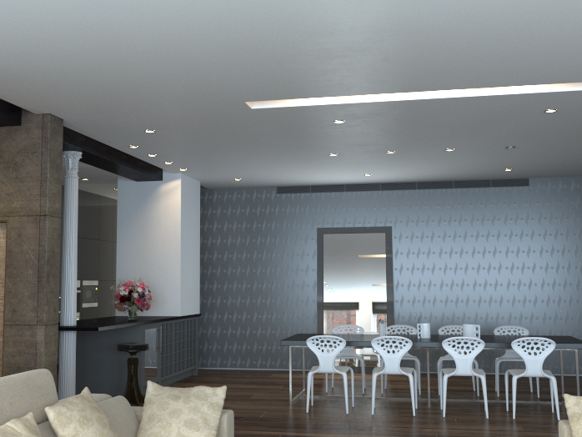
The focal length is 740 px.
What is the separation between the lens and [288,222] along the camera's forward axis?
480 inches

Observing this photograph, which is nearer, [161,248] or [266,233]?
[161,248]

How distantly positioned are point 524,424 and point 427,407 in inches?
49.5

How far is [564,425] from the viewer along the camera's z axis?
13.9ft

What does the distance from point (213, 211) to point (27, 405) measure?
890cm

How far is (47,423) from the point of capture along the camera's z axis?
3.75 meters

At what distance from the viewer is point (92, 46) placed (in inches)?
195

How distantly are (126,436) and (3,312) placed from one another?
118 inches

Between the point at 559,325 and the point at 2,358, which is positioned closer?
the point at 2,358

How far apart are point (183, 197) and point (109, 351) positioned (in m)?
2.58

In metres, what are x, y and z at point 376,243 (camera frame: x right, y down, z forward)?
(1.36, 0.40, 11.87)

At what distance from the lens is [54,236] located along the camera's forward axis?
22.7ft

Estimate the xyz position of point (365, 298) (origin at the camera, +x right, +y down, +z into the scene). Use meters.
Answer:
(1.18, 1.27, 11.75)

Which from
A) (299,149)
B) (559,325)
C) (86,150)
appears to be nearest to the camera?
(86,150)

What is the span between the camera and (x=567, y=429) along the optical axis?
13.9 feet

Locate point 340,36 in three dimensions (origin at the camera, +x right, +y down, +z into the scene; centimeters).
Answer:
(32, -119, 484)

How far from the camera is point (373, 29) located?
4.72 m

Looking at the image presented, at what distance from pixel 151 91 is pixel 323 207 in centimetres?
627

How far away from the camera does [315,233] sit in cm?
1210

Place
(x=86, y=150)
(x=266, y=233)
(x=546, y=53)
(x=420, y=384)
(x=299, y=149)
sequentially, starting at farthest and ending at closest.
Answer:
(x=266, y=233)
(x=420, y=384)
(x=299, y=149)
(x=86, y=150)
(x=546, y=53)

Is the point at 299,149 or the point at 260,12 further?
the point at 299,149

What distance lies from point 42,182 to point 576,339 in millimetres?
6098

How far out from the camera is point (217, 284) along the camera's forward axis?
12319 millimetres
